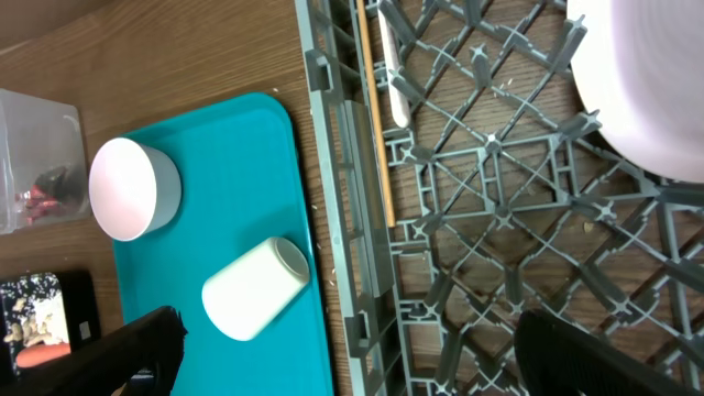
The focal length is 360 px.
How far is the point at (x=485, y=336) from me, looking through this camera in metres? 0.307 metres
The thin wooden stick at (x=376, y=121) or the white dish at (x=650, y=89): which one is farther away from the camera? the thin wooden stick
How far would I have to move to get from the thin wooden stick at (x=376, y=121) to the point at (x=526, y=133) in a straight line in metres? 0.122 metres
The point at (x=200, y=325) — depth in metres? 0.436 metres
